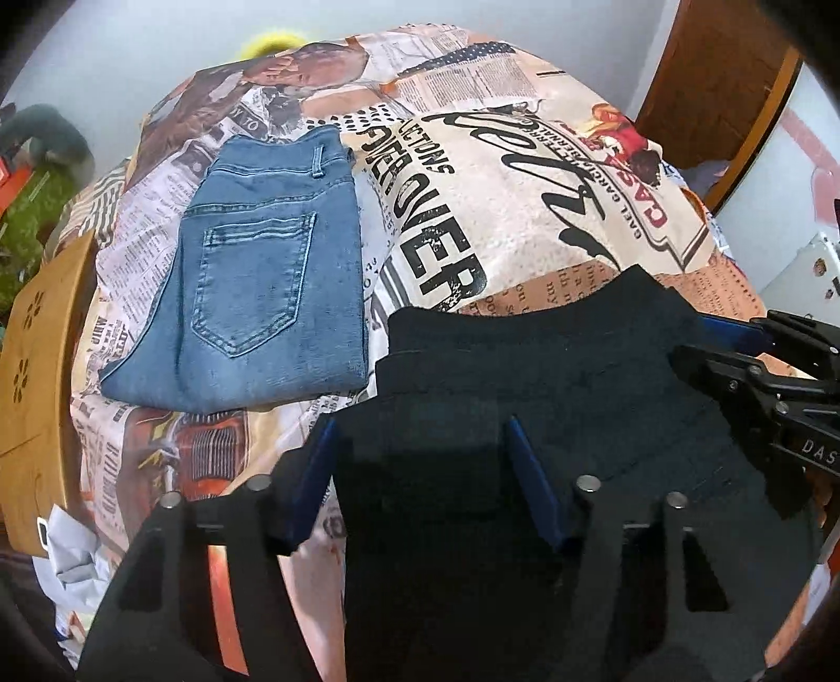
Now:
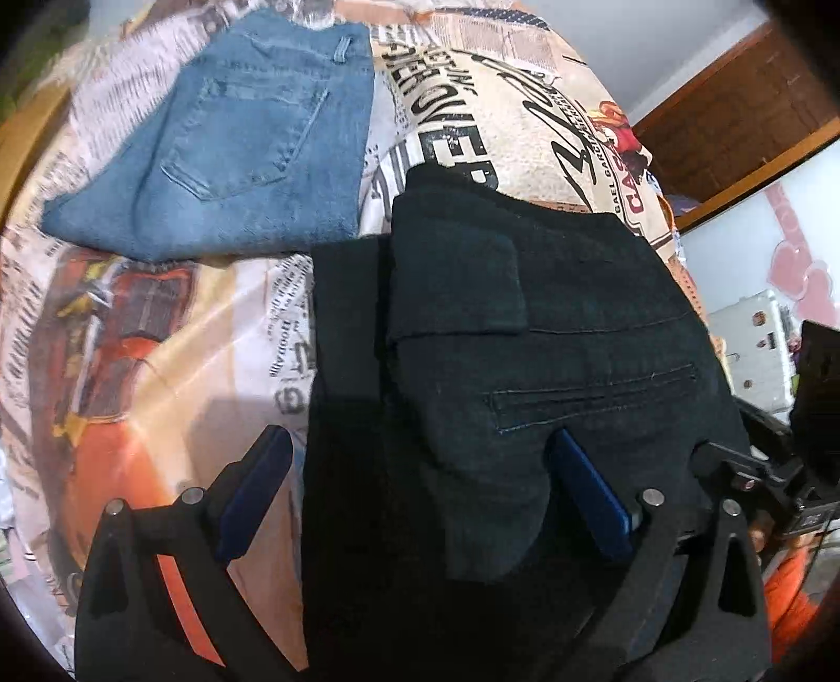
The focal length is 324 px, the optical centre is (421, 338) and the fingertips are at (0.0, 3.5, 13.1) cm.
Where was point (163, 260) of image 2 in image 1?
[214, 412]
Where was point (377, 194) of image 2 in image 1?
[377, 325]
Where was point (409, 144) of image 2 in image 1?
[395, 260]
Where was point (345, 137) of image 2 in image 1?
[339, 266]
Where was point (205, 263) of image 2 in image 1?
[250, 410]
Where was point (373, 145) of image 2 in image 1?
[371, 259]
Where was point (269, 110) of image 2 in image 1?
[267, 250]
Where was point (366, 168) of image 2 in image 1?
[368, 288]
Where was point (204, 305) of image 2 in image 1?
[259, 446]
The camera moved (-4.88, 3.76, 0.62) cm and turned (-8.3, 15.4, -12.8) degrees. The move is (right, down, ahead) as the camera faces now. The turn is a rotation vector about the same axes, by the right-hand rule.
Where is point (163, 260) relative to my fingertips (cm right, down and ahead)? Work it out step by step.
Match in image 1: (214, 412)
Lens distortion: too large to triangulate
Depth ≈ 15.1 cm
Right of the camera ≈ -16.3 cm
Down from the camera ≈ -4.9 cm
Offset = (right, down, depth) − fingertips = (-16.3, -4.9, 15.1) − (0.0, 3.5, 13.1) = (-16.3, -8.4, 2.0) cm
If I closed now, would that point be between the fingertips? no
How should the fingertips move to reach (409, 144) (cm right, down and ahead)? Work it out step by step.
Match in image 1: (395, 260)
Lens distortion: noticeable, but triangulation still works here
Corrected for the turn = (395, 260) rotated by (8.3, -15.4, 12.8) degrees = (326, 188)
Disparity in x = 326 − 409 = -83 px
Pixels from centre = 326 − 421 = -95 px
Depth = (focal length × move right − pixels from centre × move ahead) ÷ disparity = (324 × (-4.88) − (-95) × 0.62) ÷ (-83) = (-1581.12 − (-58.9)) ÷ (-83) = -1522.22 ÷ (-83) = 18.3 cm
Right of the camera ≈ -0.8 cm
Down from the camera ≈ -12.6 cm
Offset = (right, down, depth) − fingertips = (-0.8, -12.6, 18.3) − (0.0, 3.5, 13.1) = (-0.8, -16.1, 5.2) cm
If I closed now, would that point be between the fingertips? no
